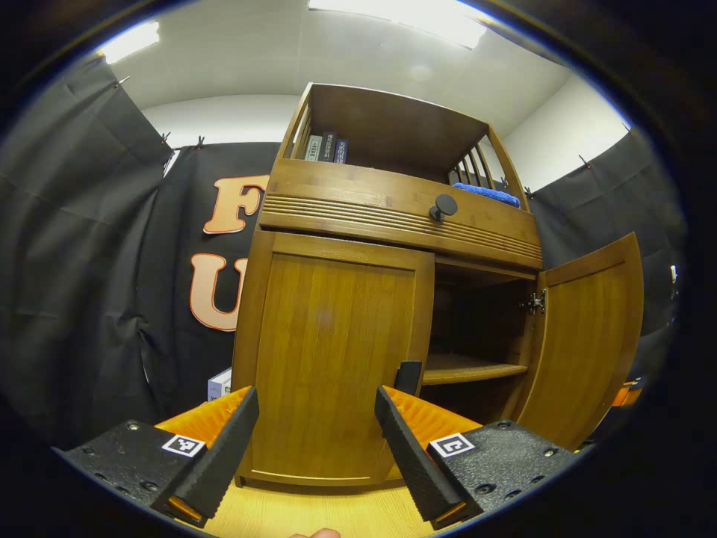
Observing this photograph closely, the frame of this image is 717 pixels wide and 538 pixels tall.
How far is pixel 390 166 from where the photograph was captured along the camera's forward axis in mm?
853

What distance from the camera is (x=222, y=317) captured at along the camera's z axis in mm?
783

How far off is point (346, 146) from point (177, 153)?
1.006m

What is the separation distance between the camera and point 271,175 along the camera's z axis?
351 mm

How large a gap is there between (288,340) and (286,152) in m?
0.387

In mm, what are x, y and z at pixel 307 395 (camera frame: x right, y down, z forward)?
(-64, 200, 284)

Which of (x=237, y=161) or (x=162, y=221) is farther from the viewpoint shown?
(x=237, y=161)

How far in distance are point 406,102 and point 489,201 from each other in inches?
18.19

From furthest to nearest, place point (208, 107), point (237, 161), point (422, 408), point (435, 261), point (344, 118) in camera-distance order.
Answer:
point (208, 107) > point (237, 161) > point (344, 118) > point (435, 261) > point (422, 408)

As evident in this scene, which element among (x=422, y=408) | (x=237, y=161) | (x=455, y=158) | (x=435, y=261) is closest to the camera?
(x=422, y=408)

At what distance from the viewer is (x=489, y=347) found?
517 mm

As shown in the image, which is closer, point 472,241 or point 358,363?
point 358,363

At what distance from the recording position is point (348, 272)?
1.056ft

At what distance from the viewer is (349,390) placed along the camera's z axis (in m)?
0.299

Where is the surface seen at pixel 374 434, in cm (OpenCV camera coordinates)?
(4.0, 29.6, 29.6)

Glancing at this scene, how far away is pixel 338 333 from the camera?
30.7 cm

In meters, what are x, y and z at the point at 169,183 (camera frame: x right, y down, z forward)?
(-0.852, -0.468, 0.782)

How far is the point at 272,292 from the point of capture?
0.295 meters

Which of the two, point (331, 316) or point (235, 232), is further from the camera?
point (235, 232)

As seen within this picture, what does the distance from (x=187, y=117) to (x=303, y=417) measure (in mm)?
2317

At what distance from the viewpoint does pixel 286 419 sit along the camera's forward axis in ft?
0.886

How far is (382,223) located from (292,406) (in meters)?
0.328
